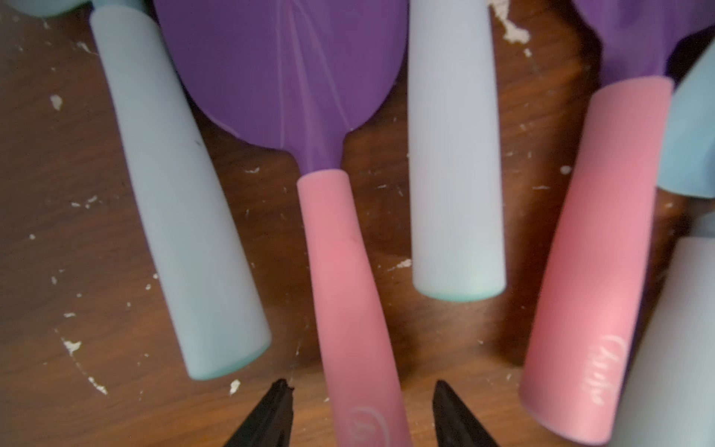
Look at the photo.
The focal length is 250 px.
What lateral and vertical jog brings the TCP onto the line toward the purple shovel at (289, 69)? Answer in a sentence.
Translate 0.023 meters left and 0.096 meters up.
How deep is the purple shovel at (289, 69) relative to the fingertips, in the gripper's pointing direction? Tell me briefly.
Looks like 0.035 meters.
